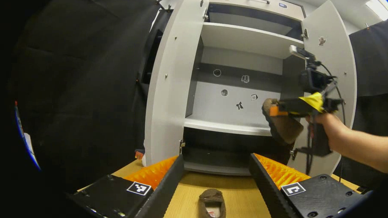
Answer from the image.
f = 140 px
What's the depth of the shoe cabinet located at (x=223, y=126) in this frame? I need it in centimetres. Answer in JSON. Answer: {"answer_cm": 50}
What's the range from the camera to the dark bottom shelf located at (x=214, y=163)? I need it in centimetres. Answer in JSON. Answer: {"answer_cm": 56}
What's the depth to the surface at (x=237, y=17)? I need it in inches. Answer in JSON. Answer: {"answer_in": 22}
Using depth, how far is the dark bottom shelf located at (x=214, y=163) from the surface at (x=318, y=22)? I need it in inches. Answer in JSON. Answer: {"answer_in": 32}
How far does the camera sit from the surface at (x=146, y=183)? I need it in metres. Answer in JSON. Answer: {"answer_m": 0.09}
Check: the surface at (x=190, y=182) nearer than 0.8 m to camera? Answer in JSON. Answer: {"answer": true}
